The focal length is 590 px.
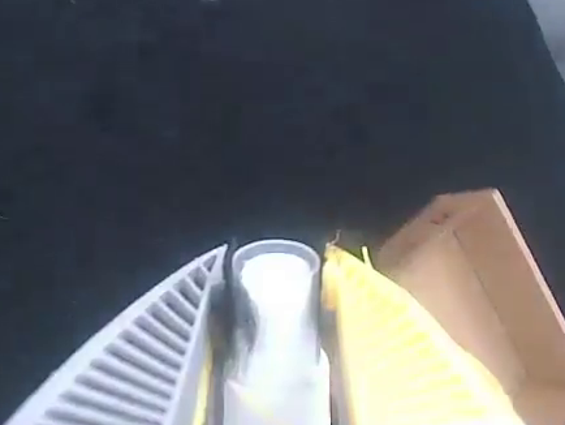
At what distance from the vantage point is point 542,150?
17.29 inches

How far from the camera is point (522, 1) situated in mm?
444

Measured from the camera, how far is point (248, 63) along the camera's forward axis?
34.8cm

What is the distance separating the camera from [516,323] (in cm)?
39.4

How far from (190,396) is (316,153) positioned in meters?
0.28

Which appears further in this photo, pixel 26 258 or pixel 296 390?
pixel 26 258

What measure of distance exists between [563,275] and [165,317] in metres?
0.41

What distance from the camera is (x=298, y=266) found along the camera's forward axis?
0.419 feet

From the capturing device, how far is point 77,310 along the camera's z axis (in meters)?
0.30

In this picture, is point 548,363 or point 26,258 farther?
point 548,363

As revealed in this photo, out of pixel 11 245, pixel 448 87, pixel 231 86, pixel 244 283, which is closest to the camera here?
pixel 244 283

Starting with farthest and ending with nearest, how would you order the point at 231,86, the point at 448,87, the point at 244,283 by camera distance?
the point at 448,87 > the point at 231,86 > the point at 244,283

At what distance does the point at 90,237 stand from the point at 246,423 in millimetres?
203

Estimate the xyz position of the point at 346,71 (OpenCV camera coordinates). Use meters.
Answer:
(0.041, -0.091, 0.375)

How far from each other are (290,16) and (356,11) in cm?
4.9

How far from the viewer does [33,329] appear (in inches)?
11.55

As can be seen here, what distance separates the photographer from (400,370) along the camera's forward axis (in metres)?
0.09

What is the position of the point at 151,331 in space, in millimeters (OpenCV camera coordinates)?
(-22, 20, 103)

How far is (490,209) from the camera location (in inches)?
14.29

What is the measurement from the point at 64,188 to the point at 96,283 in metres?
0.05

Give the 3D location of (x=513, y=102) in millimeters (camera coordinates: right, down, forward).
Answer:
(172, -82, 431)

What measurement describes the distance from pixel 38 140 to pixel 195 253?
98 millimetres

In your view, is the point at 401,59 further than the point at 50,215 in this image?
Yes
